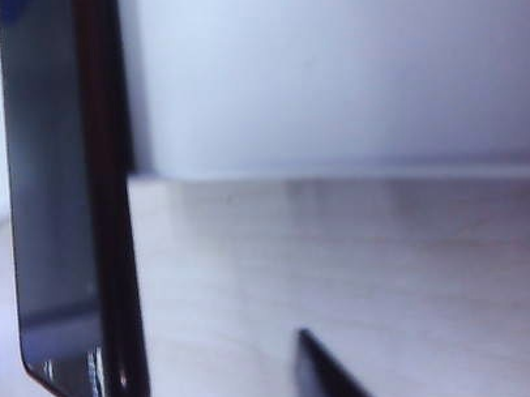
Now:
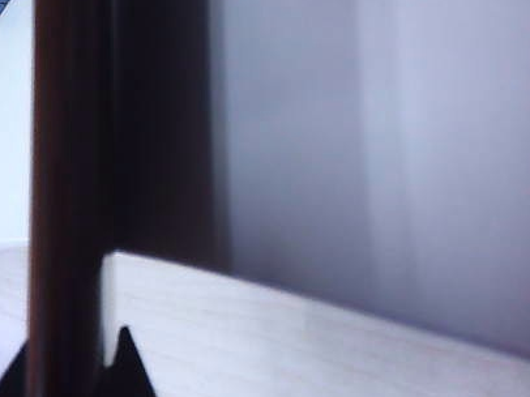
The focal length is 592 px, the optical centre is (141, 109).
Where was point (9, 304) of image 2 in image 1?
out of view
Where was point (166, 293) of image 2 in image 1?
hidden
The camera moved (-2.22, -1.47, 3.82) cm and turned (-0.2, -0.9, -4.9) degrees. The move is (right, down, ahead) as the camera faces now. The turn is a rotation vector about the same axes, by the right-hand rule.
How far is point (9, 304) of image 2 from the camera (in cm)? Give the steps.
In image 1: out of view, so can't triangulate
Depth by eye ≈ 47.4 cm
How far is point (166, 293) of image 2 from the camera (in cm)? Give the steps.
In image 1: hidden, so can't triangulate
Depth by eye ≈ 24.1 cm
